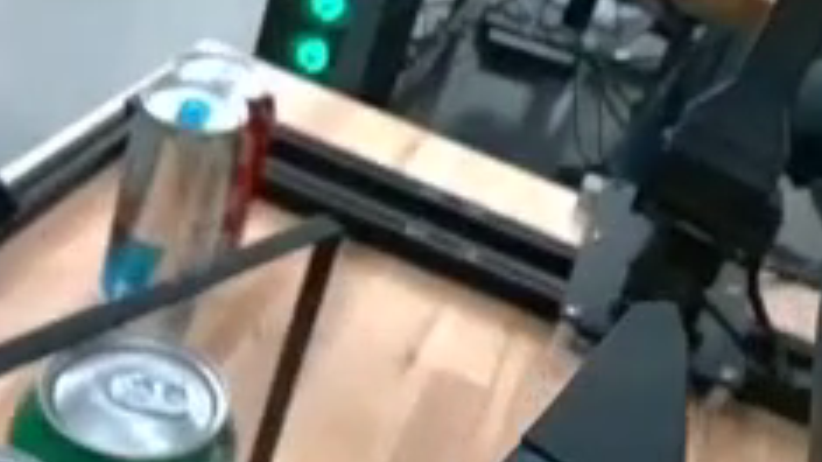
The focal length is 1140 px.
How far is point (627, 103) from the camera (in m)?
2.837
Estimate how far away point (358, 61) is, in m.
2.094
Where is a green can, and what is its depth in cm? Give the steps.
Location: (127, 411)
Edges: (40, 460), (232, 460)
Apparent size = 232 − 40 = 192 px
Real size ≈ 5.4 cm
Depth = focal length × real size ÷ apparent size = 1140 × 5.4 ÷ 192 = 32.1 cm
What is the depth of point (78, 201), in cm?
68.8
